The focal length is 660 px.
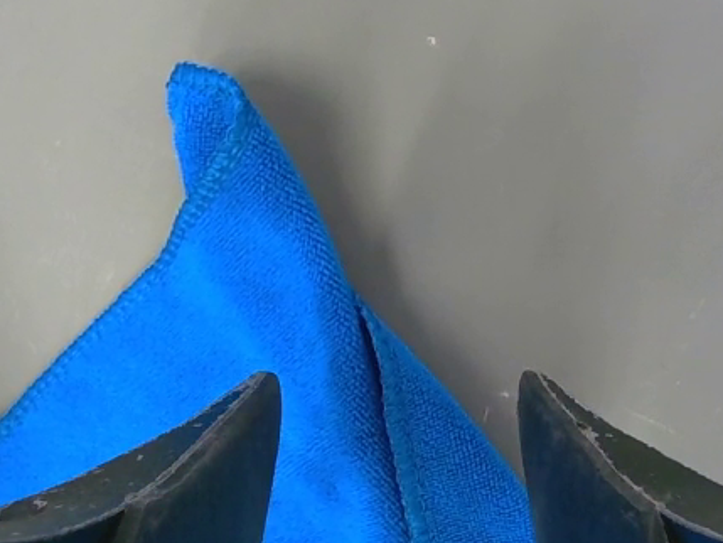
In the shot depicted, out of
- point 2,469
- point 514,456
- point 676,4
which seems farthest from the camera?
point 2,469

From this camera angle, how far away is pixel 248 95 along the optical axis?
177 millimetres

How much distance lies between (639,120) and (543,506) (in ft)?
0.308

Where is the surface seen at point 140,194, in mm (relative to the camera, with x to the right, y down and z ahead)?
(-61, -21, 188)

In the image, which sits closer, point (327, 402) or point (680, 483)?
point (680, 483)

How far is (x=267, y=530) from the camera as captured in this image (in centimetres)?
19.1

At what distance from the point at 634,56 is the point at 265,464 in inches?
4.93

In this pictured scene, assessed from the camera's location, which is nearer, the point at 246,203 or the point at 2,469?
the point at 246,203

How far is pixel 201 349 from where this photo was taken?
7.34 inches

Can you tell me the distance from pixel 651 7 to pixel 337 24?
0.249 ft

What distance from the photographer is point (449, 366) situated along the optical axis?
0.174m

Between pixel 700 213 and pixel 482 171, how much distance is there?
0.054 meters

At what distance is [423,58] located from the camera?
16.6 centimetres

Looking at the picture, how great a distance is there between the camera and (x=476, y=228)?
0.551 feet

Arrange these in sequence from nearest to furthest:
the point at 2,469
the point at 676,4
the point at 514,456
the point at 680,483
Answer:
the point at 680,483, the point at 676,4, the point at 514,456, the point at 2,469

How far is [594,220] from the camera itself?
16.1 cm

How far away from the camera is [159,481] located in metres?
0.087

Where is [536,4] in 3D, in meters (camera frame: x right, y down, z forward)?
(0.042, -0.064, 0.158)

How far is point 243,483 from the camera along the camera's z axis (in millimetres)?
116

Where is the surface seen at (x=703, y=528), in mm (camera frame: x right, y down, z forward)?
(36, 27, 65)

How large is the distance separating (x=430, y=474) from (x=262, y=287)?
64 millimetres

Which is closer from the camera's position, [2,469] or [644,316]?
[644,316]

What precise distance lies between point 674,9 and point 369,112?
0.077 m
